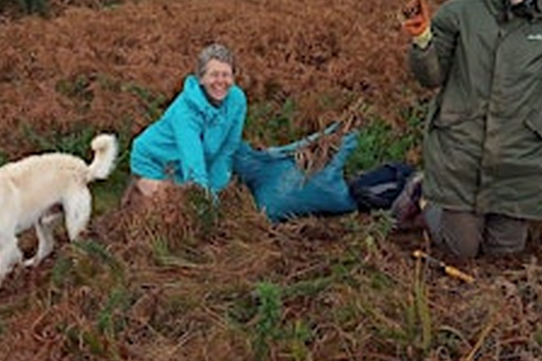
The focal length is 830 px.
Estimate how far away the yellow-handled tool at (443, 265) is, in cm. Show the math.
Edges: (412, 251), (473, 282)
Real span across the line of sight ≈ 36.2 cm
Span in the image = √((473 - 412)² + (282 - 251)²) = 68 px
Depth = focal length × real span / span in the image = 830 × 36.2 / 68 = 441.9 cm
